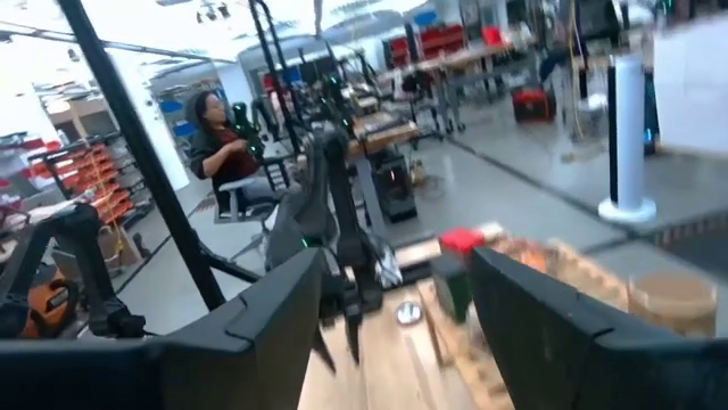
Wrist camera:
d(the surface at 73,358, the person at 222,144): 2.9 m
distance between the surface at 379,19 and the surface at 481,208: 3.0 m
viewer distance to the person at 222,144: 2.7 m
